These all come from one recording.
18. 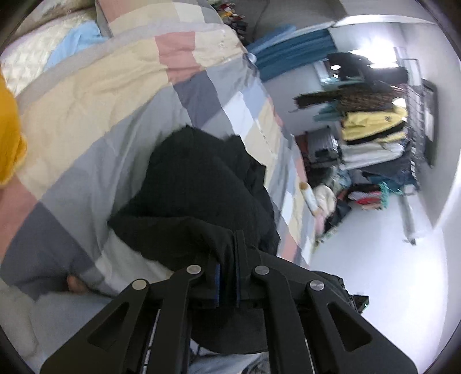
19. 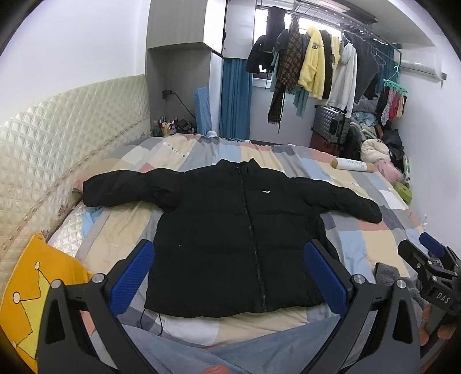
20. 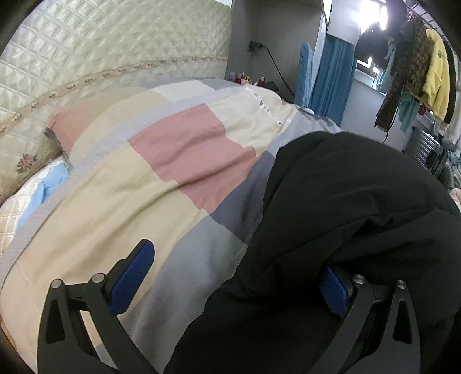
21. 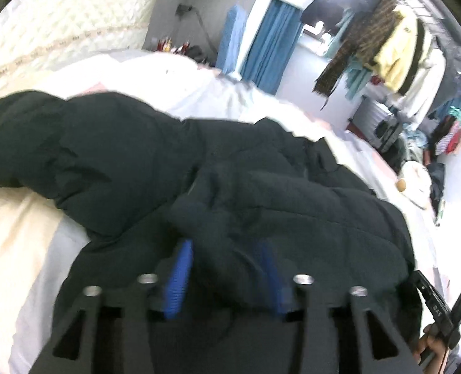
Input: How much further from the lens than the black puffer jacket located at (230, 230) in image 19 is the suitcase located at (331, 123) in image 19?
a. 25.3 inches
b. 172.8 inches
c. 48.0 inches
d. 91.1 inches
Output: c.
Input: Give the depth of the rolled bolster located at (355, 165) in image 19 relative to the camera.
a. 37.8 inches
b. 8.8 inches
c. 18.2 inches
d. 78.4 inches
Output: a.
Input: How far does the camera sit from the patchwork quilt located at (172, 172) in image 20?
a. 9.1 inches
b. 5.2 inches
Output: a.
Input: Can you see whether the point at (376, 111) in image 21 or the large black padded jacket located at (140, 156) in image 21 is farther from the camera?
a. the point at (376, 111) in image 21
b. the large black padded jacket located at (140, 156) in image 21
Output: a.
